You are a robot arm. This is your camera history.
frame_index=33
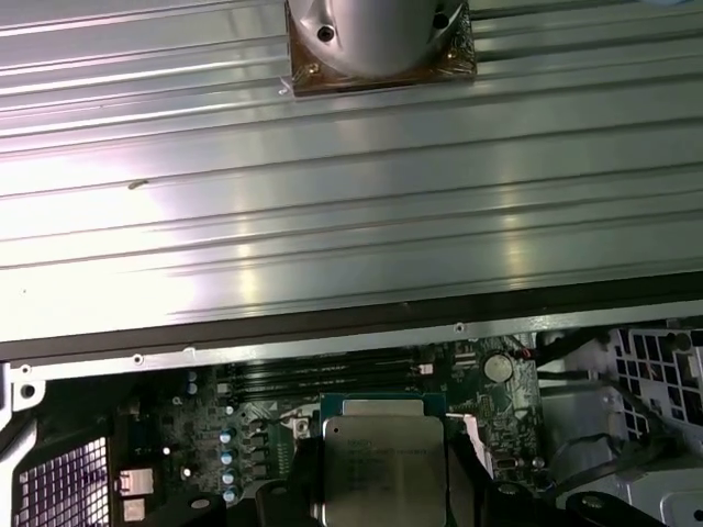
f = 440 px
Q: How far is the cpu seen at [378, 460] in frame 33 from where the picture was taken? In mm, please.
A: It's roughly 150 mm from the lens.
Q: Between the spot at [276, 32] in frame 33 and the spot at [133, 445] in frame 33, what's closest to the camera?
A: The spot at [133, 445] in frame 33 is in front.
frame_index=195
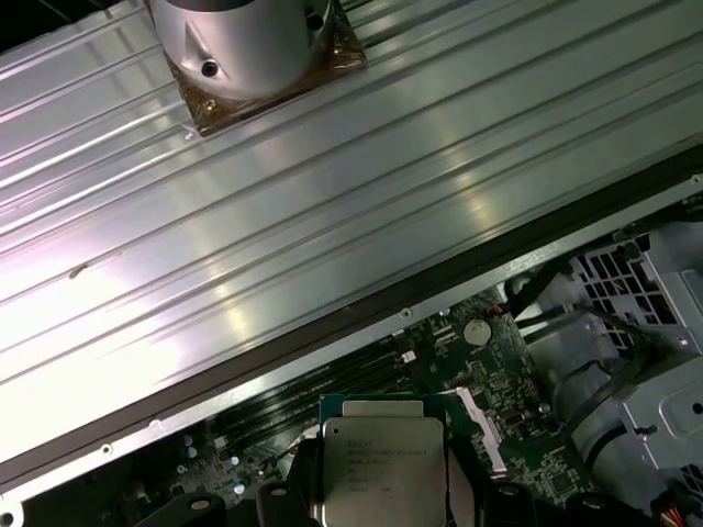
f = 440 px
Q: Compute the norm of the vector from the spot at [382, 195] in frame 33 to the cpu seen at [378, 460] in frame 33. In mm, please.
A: About 256 mm.
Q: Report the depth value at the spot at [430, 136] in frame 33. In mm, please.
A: Roughly 373 mm from the viewpoint.
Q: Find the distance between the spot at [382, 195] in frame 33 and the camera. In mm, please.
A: 371 mm.
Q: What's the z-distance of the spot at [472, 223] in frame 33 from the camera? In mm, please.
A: Its depth is about 365 mm.
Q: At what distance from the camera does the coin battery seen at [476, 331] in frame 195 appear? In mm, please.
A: I'd estimate 322 mm.
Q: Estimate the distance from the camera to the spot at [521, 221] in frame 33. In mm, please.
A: Looks like 364 mm.
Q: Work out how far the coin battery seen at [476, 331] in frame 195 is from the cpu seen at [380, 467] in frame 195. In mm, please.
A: ~191 mm
